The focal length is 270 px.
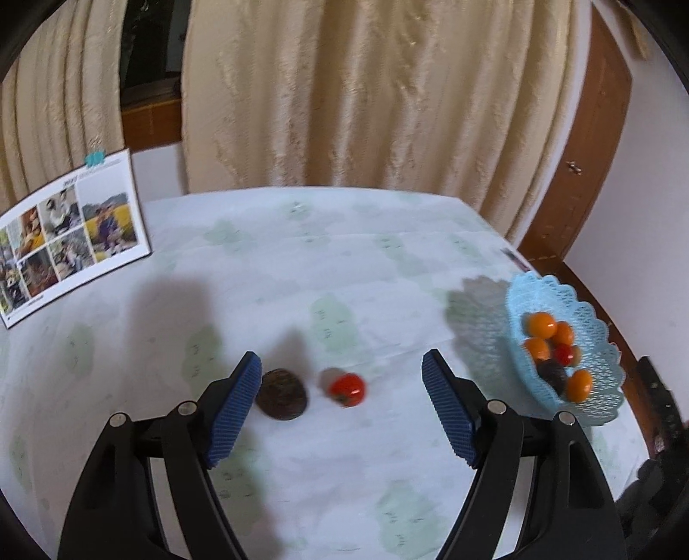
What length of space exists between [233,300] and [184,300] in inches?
2.11

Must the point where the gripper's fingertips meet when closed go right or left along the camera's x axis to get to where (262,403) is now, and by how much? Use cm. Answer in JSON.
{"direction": "left", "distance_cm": 5.6}

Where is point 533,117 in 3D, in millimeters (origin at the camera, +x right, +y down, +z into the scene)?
(625, -545, 563)

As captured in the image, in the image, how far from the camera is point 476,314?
0.926ft

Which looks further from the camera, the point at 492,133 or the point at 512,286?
the point at 492,133

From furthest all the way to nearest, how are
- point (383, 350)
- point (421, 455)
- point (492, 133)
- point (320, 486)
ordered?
point (492, 133)
point (383, 350)
point (421, 455)
point (320, 486)

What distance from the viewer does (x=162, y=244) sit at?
0.288m

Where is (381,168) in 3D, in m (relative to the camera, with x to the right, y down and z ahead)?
(0.100, -0.294, 0.622)

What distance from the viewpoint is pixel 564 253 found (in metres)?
1.698

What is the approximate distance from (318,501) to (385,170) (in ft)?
2.161

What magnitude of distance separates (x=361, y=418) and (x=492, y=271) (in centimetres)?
29.8

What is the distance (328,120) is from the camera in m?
0.508

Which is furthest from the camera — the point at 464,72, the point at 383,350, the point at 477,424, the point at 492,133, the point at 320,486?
the point at 492,133

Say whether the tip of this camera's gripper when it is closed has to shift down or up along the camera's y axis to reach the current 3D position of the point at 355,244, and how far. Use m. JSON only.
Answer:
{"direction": "up", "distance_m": 0.088}

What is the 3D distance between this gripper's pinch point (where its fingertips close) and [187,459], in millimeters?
92

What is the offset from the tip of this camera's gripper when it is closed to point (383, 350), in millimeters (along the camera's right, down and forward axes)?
(38, 25, 101)

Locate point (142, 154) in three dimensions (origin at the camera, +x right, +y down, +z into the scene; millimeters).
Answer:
(-492, -322, 454)

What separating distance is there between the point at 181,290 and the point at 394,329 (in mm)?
223

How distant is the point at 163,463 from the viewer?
12.5 cm

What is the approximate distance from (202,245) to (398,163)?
19.46 inches

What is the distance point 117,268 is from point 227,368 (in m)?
0.217

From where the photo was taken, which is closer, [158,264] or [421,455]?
[421,455]

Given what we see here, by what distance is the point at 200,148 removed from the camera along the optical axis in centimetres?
45.7

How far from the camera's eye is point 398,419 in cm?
18.5

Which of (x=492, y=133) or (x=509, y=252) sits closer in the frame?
(x=509, y=252)

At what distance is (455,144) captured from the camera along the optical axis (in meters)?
0.634

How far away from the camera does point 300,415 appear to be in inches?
6.85
